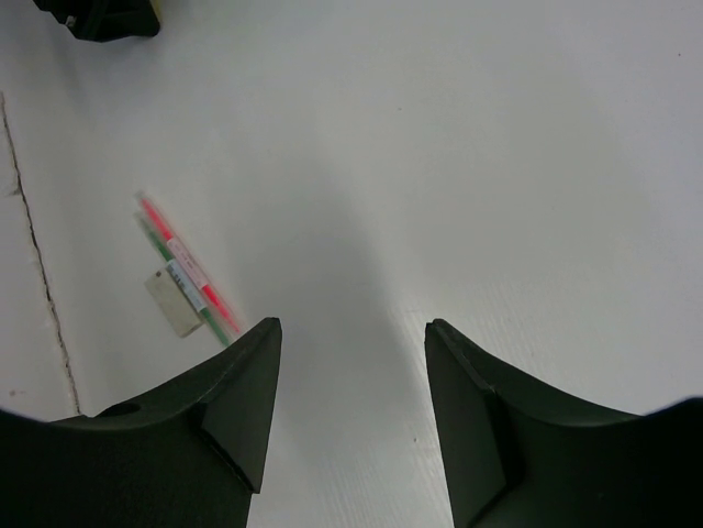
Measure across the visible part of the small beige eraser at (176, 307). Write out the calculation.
Actual size ≈ 5.5 cm
Endpoints: (154, 275), (192, 331)
Size in pixels = √((192 - 154)² + (331 - 275)²) = 68 px
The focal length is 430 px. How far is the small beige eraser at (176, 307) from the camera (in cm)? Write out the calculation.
Depth = focal length × actual size / size in pixels = 430 × 5.5 / 68 = 34.8 cm
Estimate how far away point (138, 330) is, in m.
0.339
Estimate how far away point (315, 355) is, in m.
0.330
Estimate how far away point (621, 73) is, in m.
0.358
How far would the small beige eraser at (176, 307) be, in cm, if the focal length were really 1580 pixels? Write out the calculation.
Depth = focal length × actual size / size in pixels = 1580 × 5.5 / 68 = 127.8 cm
